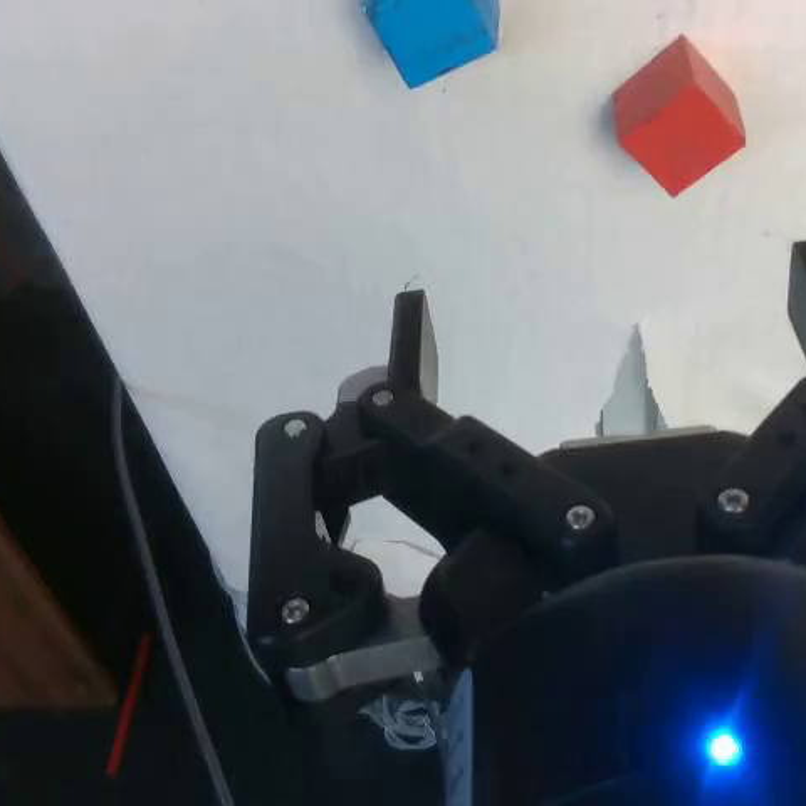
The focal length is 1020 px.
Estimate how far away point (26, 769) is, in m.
1.164
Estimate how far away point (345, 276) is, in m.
0.669
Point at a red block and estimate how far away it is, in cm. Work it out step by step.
Position in the image: (677, 113)
Edge pixels: (636, 71), (715, 165)
Size in pixels = sqrt((715 - 636)^2 + (165 - 71)^2) = 123 px
Actual size: about 6.8 cm
Distance from the camera = focal length * actual size / size in pixels = 1020 * 6.8 / 123 = 56.4 cm
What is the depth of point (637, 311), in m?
0.681
